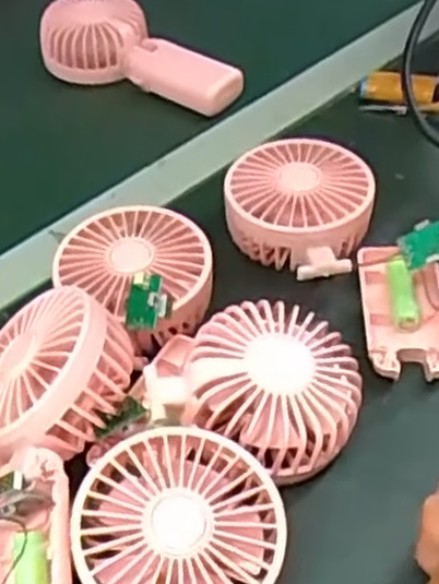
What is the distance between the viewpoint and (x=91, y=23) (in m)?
0.670

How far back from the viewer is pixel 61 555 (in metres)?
0.346

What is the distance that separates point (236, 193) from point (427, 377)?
15.4 centimetres

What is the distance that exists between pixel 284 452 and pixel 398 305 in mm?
120

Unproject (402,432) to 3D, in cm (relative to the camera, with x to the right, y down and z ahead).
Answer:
(9.3, 7.2, 43.2)

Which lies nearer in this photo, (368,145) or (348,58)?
(368,145)

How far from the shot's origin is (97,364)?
0.385m

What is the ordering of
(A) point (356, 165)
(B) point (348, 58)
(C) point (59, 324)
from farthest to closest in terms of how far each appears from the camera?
(B) point (348, 58)
(A) point (356, 165)
(C) point (59, 324)

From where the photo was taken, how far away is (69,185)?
2.686 ft

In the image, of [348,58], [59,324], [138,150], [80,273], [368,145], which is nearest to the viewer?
[59,324]

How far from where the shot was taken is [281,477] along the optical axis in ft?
1.304

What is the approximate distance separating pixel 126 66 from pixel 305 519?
1.334 ft

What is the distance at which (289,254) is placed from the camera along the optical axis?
0.500m

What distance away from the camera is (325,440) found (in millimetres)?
404

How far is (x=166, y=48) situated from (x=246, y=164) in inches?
7.05

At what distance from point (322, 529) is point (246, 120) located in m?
0.348

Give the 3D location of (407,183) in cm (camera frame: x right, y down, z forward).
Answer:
(12.4, -7.2, 56.8)

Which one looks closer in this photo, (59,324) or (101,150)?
(59,324)

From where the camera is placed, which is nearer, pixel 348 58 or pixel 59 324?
pixel 59 324

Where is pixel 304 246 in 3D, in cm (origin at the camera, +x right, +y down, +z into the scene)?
(4.8, -2.6, 48.8)

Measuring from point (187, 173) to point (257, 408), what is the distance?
267mm

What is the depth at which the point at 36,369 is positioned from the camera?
385mm

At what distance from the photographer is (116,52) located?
2.195 ft
